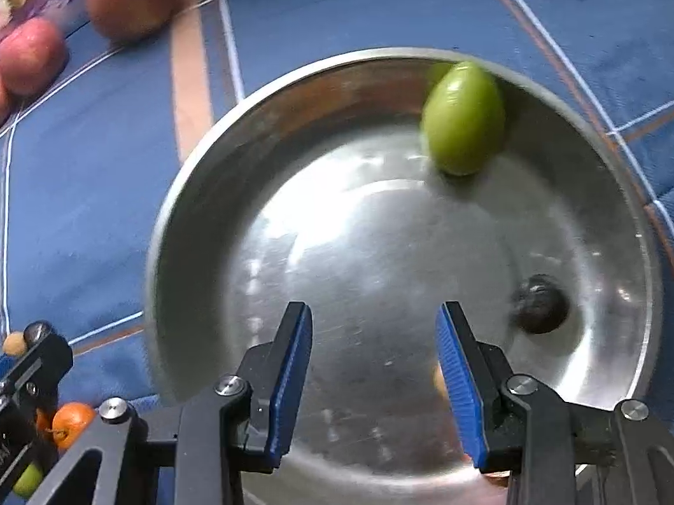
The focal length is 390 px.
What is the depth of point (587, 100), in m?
0.204
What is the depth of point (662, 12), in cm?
22.8
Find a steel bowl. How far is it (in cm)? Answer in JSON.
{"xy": [313, 196], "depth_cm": 19.8}
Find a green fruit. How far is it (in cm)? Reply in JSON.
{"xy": [461, 118], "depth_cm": 16.3}
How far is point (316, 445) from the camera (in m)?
0.158
